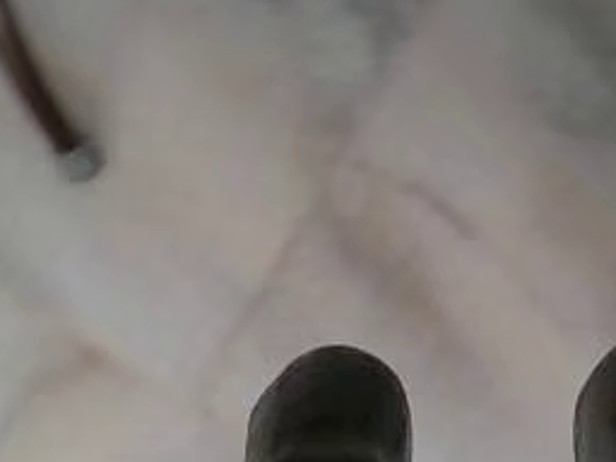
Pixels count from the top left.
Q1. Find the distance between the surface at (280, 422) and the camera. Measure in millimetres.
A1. 88 millimetres

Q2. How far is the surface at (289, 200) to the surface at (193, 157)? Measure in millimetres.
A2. 66 millimetres

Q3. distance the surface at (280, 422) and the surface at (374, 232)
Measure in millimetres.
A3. 516 millimetres

